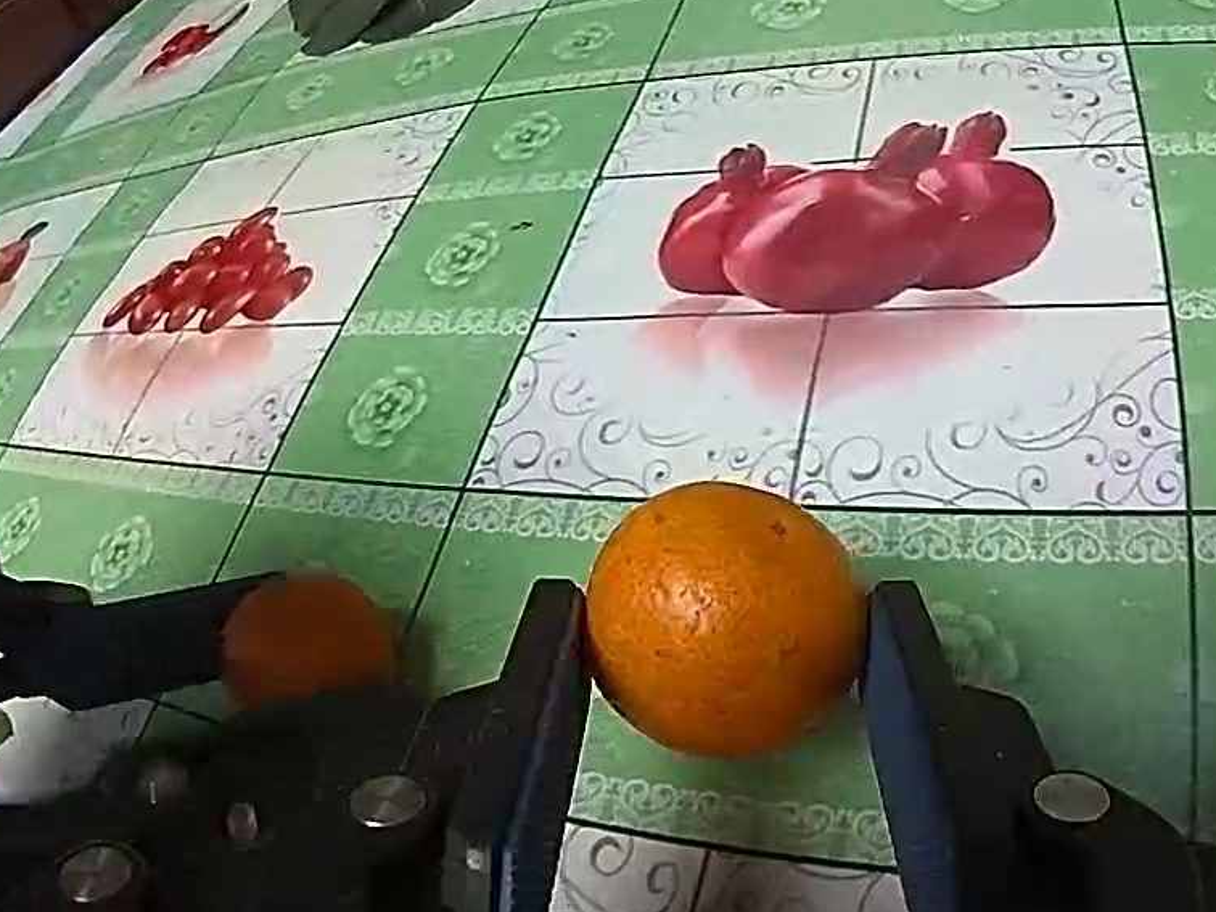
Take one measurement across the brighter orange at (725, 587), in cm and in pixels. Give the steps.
Actual span ≈ 3.3 cm
Opposite edges: (717, 756), (731, 483)
Span in pixels = √((731 - 717)² + (756 - 483)²) = 273 px
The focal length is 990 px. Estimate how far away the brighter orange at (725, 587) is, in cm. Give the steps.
Depth = focal length × actual span / span in pixels = 990 × 3.3 / 273 = 12.0 cm
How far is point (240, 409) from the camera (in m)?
0.241
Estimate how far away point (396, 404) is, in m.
0.222
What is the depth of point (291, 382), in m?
0.241
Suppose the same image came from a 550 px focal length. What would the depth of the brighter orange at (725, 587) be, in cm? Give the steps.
Depth = focal length × actual span / span in pixels = 550 × 3.3 / 273 = 6.6 cm
